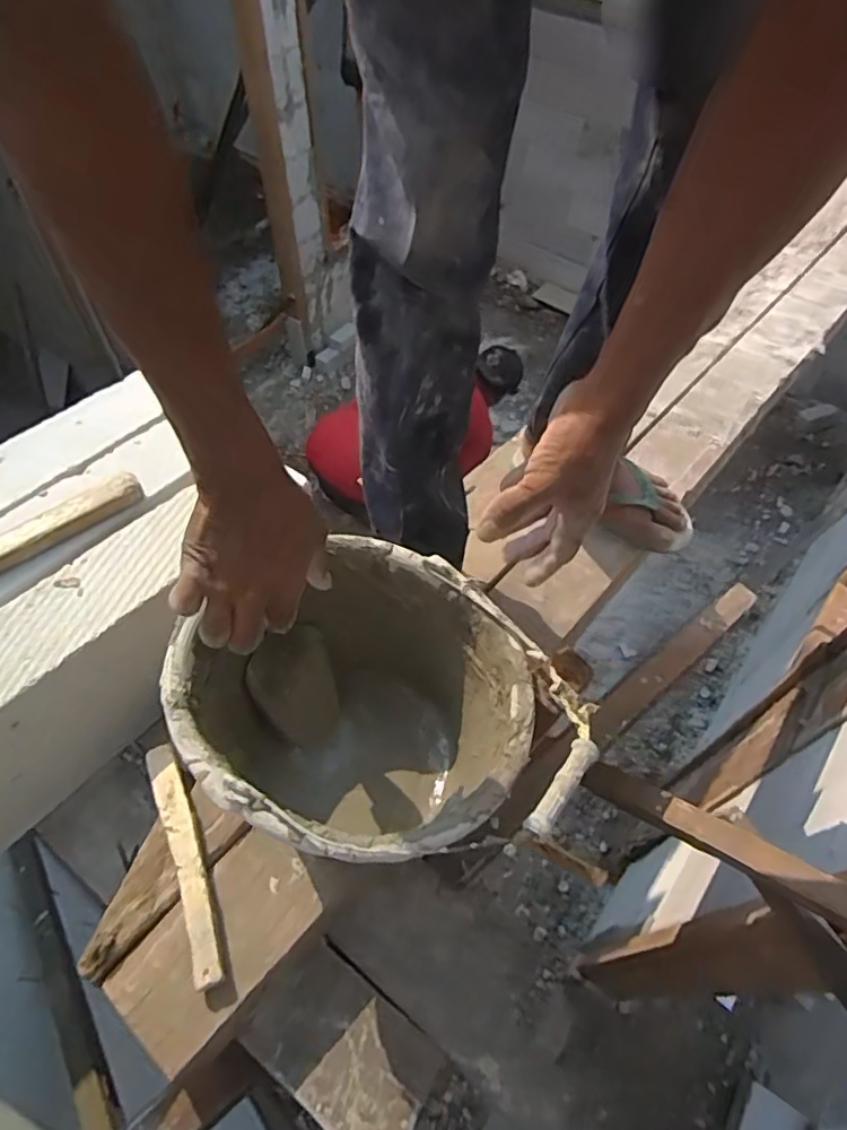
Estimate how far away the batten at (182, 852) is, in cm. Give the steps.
Endpoints: (161, 746), (214, 986)
True size ≈ 23.4 cm
Apparent size = √((214 - 161)² + (986 - 746)²) = 246 px
Focal length ≈ 650 px
Depth = focal length × true size / apparent size = 650 × 23.4 / 246 = 61.8 cm
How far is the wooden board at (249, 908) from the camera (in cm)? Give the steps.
Endpoints: (288, 847), (150, 1056)
True size ≈ 23.2 cm
Apparent size = √((288 - 150)² + (1056 - 847)²) = 250 px
Depth = focal length × true size / apparent size = 650 × 23.2 / 250 = 60.3 cm
